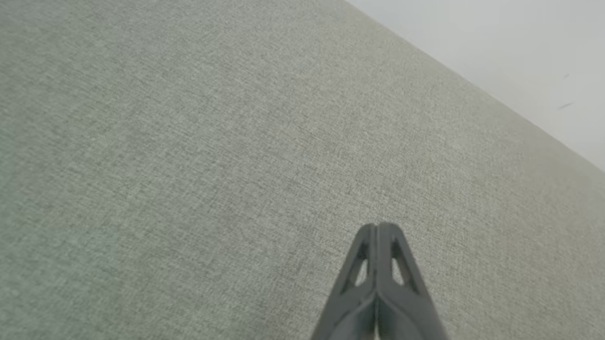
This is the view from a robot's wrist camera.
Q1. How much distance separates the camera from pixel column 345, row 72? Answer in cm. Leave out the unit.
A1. 29.1

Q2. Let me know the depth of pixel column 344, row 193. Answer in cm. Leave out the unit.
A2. 20.5

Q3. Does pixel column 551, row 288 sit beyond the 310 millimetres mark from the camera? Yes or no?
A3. No.

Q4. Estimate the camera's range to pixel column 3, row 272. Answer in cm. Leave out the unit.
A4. 13.5

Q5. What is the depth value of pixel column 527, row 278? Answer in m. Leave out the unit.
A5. 0.208

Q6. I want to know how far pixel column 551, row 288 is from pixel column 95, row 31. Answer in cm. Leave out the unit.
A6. 29.6

